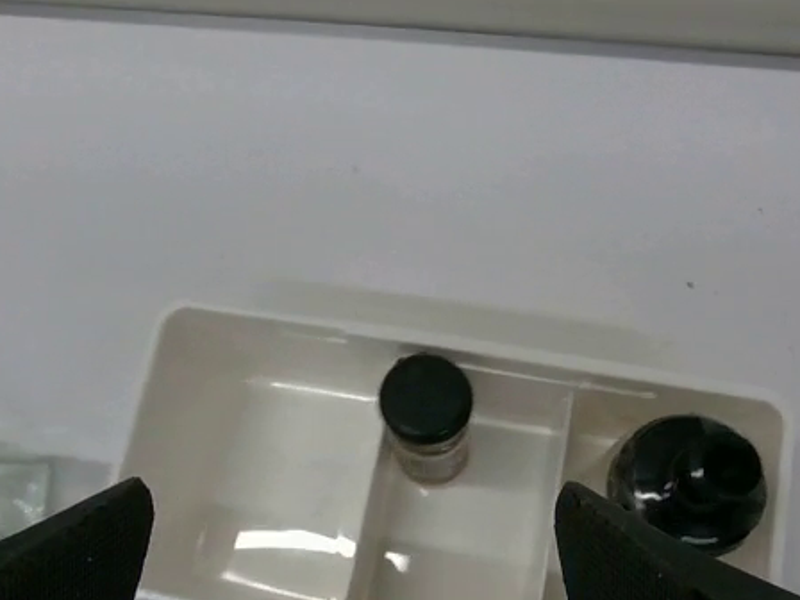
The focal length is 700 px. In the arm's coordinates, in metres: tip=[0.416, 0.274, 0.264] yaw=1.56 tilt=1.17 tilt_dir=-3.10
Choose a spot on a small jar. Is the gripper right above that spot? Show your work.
Small jar: pixel (424, 393)
Where the gripper would land: (434, 570)
Gap right in the picture: about 0.004 m
Gap up in the picture: about 0.066 m
Picture right, in the arm's axes = (cos(yaw), sin(yaw)) = (cos(1.56), sin(1.56)) = (0.011, 1.000)
Picture up, in the arm's axes = (-sin(yaw), cos(yaw)) = (-1.000, 0.011)
Move = gap right * picture right + gap up * picture up = 0.004 * (0.011, 1.000) + 0.066 * (-1.000, 0.011) = (-0.066, 0.005) m
New position = tip + move = (0.416, 0.274) + (-0.066, 0.005) = (0.350, 0.279) m
Length of the move = sqrt((-0.066)^2 + 0.005^2) = 0.066 m
Lined up (within 0.02 m)? 0.066 >= 0.02, so no
